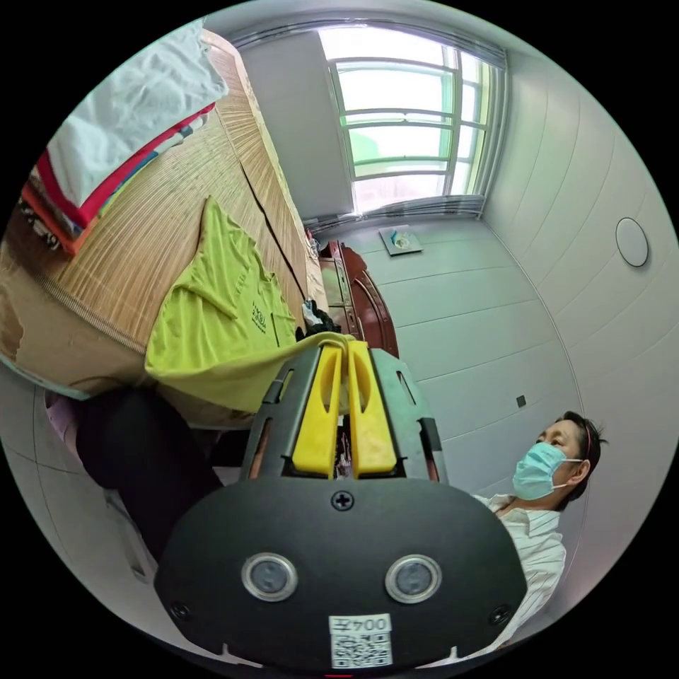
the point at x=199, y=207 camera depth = 30 centimetres.
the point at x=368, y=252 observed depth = 227 centimetres.
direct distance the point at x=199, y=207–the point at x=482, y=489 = 229 centimetres.
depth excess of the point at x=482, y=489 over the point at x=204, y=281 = 84 centimetres.
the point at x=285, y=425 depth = 7 centimetres.
